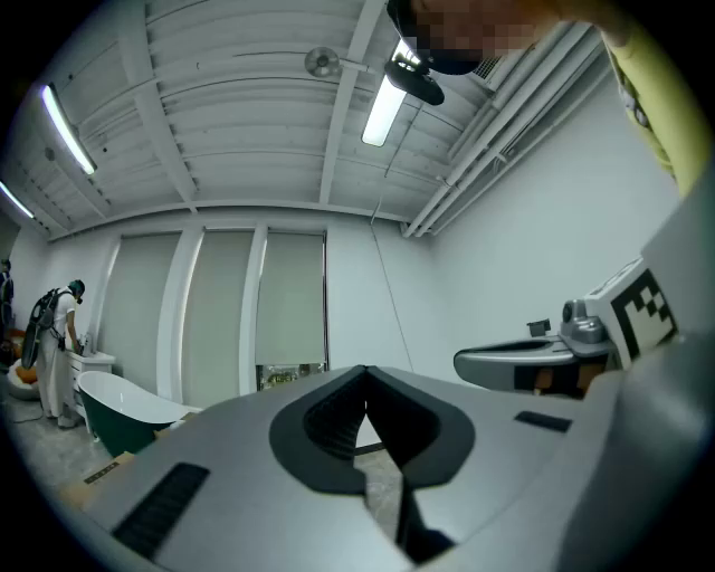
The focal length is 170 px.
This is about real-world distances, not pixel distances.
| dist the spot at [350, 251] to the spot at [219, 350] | 1.7 m |
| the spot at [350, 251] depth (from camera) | 1.9 m |
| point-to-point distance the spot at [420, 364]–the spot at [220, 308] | 2.2 m |
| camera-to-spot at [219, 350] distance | 1.3 m |
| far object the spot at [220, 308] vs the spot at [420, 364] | the spot at [420, 364] |
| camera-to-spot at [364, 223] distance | 2.2 m |
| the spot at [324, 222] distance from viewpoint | 2.0 m |
